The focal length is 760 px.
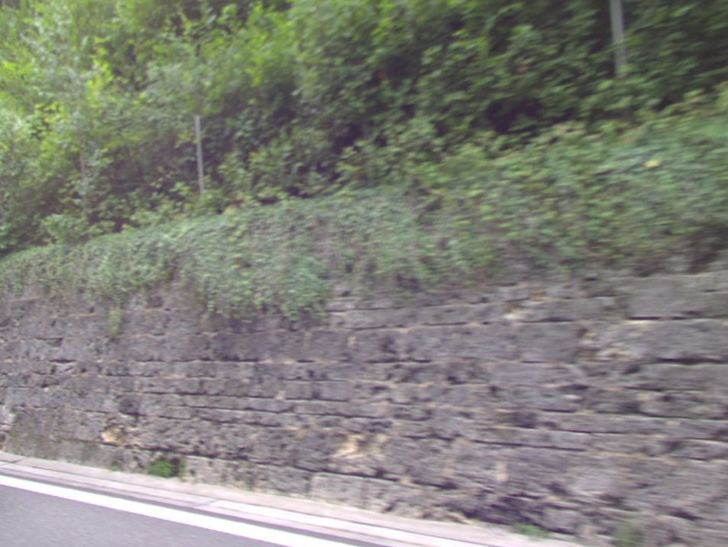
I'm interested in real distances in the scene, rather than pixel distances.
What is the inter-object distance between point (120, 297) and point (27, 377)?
2.11 meters

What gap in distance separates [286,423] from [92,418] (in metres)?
3.20

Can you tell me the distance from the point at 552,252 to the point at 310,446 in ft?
8.98

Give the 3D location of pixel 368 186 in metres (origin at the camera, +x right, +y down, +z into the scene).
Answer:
(0.03, -0.87, 8.06)

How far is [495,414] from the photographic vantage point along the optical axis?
607 cm

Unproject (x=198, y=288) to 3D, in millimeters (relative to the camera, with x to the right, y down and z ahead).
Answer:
(-1910, 166, 8697)

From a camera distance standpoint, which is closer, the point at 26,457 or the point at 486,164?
the point at 486,164

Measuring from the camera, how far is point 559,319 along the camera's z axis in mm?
6065

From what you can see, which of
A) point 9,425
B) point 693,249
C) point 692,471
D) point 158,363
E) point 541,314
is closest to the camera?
point 692,471

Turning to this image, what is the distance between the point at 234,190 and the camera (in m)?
9.49

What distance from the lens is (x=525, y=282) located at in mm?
6366

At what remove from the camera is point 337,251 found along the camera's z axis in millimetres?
7581

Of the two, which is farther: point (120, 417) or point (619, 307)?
point (120, 417)

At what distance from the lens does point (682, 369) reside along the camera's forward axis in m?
5.39

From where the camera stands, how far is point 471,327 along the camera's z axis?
6491 mm

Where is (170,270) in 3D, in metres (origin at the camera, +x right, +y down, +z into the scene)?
(-2.33, -0.04, 9.05)

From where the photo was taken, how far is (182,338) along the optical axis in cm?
862

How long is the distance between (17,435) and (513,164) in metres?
7.51

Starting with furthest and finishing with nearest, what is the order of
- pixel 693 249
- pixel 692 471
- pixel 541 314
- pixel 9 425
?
pixel 9 425, pixel 541 314, pixel 693 249, pixel 692 471

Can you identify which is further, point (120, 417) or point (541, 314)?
point (120, 417)

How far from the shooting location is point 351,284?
7395 mm

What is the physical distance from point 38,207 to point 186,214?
392cm

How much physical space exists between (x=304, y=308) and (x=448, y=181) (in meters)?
1.78
